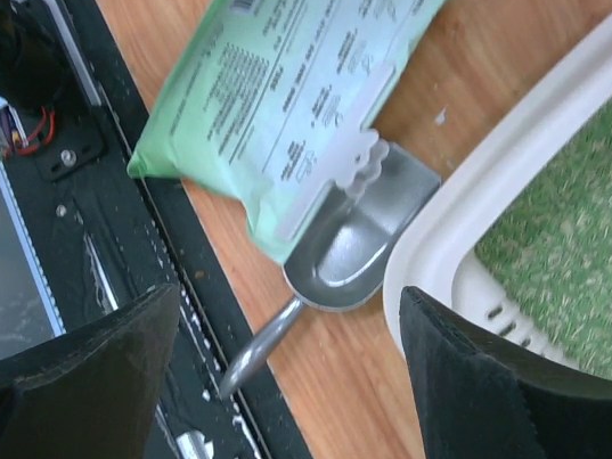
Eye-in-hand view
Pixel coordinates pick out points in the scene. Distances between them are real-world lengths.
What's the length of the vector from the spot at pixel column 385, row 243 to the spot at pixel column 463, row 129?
The 3D distance between the spot at pixel column 385, row 243 and the spot at pixel column 463, row 129 comes to 11.7 cm.
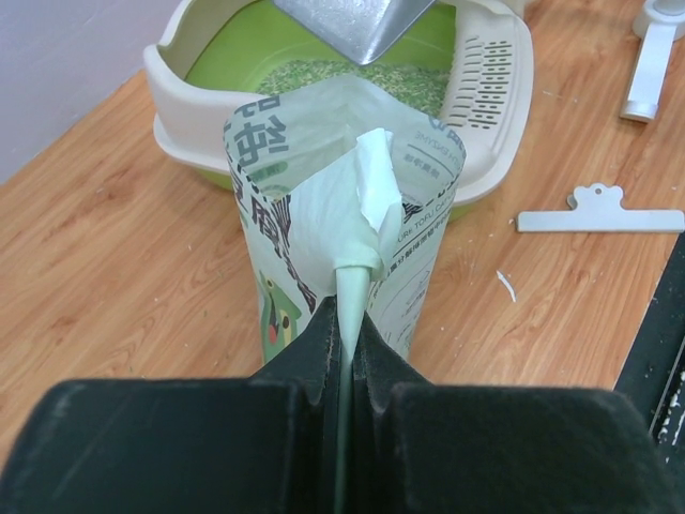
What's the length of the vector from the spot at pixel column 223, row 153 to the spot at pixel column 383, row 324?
The 3D distance between the spot at pixel column 223, row 153 and the spot at pixel column 383, row 324 comes to 27.8 cm.
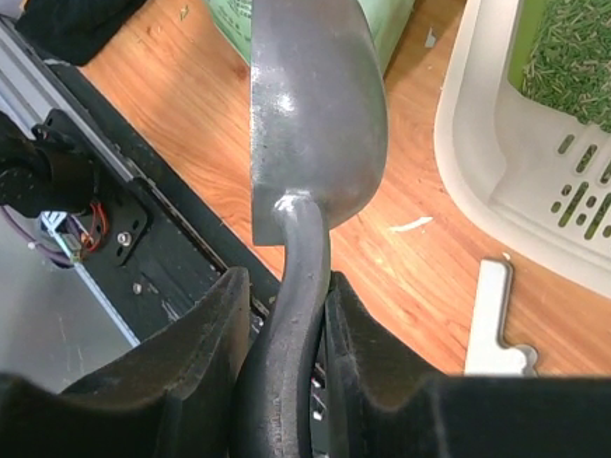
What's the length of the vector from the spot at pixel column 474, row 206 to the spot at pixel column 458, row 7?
The 3D distance between the spot at pixel column 474, row 206 and the spot at pixel column 458, row 7 comes to 17.4 cm.
